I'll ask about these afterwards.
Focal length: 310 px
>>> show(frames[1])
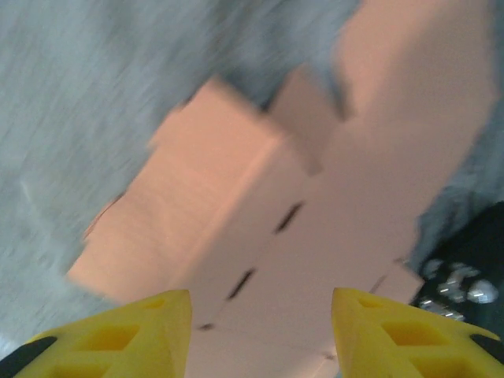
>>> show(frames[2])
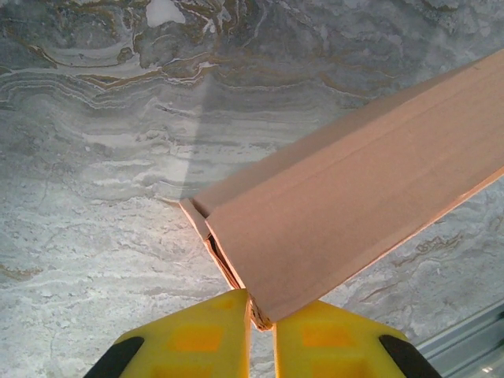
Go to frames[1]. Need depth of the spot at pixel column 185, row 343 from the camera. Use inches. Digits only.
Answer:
4
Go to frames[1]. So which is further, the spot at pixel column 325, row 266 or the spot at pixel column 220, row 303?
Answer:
spot at pixel column 325, row 266
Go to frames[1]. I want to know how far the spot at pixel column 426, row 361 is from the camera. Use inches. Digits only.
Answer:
2
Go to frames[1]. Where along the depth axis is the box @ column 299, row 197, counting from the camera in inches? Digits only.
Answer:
7
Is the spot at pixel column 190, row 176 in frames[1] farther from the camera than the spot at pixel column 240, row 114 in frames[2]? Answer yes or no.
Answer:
no
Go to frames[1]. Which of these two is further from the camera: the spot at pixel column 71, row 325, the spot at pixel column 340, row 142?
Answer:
spot at pixel column 340, row 142
